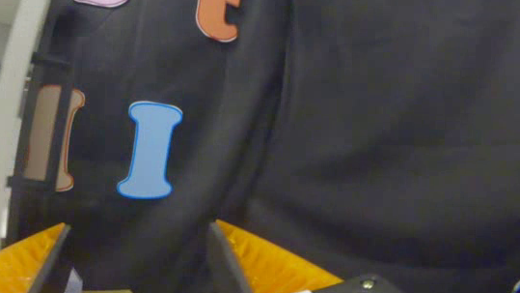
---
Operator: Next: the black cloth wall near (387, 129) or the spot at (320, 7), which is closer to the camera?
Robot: the black cloth wall near (387, 129)
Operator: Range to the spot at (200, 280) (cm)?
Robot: about 98.2 centimeters
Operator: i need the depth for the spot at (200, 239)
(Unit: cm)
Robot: about 94.6 centimeters
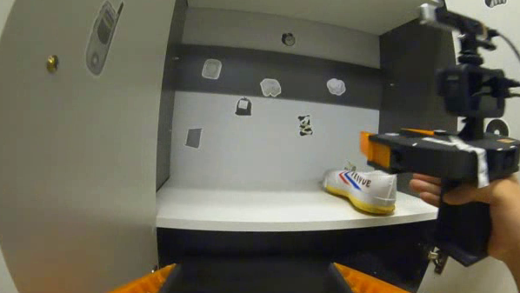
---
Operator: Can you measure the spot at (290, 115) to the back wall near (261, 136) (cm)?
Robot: about 8.2 centimeters
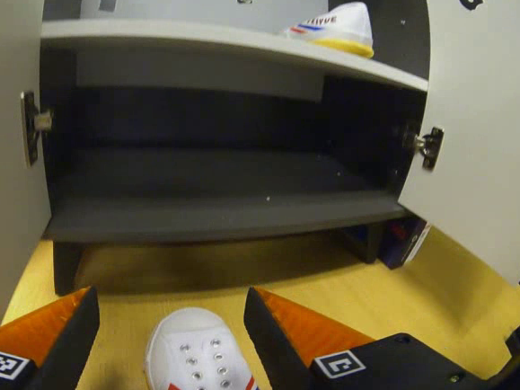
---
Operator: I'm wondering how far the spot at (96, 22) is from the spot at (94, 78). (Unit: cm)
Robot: about 25.8 centimeters
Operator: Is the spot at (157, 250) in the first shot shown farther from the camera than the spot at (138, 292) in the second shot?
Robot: yes
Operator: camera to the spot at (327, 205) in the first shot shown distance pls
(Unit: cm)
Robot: about 90.9 centimeters
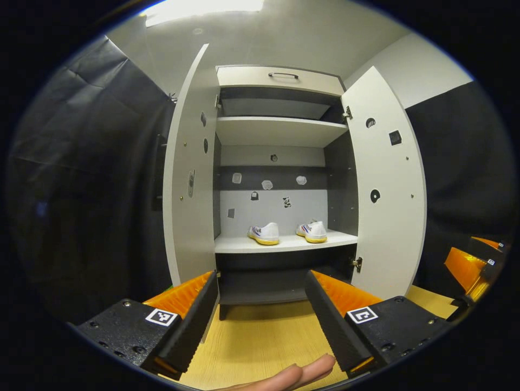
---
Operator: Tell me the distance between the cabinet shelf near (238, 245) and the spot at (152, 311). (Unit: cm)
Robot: about 43.6 centimeters
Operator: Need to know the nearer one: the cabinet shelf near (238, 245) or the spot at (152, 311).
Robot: the spot at (152, 311)
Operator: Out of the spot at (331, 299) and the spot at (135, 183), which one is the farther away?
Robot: the spot at (135, 183)
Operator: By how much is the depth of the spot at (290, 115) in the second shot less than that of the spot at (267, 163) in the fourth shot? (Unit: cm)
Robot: 14.2 centimeters
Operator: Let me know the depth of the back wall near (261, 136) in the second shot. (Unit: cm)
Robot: about 57.6 centimeters
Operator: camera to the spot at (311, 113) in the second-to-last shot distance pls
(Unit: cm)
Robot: about 54.4 centimeters
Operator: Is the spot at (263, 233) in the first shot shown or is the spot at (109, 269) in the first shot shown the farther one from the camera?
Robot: the spot at (263, 233) in the first shot shown
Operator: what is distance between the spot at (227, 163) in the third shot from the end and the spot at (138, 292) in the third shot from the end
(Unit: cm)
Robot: about 46.5 centimeters
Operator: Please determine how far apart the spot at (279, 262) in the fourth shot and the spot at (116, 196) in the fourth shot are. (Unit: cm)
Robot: about 75.8 centimeters
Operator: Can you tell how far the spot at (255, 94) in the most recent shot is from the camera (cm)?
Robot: about 54.8 centimeters
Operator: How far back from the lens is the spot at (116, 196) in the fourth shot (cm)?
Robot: about 52.8 centimeters
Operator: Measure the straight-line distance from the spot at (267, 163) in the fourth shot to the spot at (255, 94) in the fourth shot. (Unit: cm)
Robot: about 32.9 centimeters
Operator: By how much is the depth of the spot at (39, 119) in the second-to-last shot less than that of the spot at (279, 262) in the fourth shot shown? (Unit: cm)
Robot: 52.8 centimeters
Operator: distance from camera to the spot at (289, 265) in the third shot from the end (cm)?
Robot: about 51.1 centimeters
